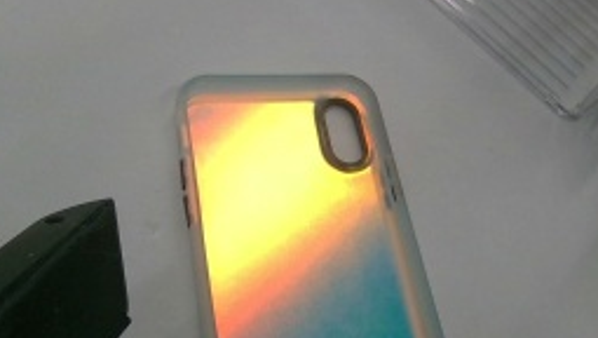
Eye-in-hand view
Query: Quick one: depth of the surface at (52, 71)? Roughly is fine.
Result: 18 centimeters
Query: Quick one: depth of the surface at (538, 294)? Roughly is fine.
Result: 18 centimeters
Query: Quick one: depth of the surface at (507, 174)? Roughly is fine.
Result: 21 centimeters
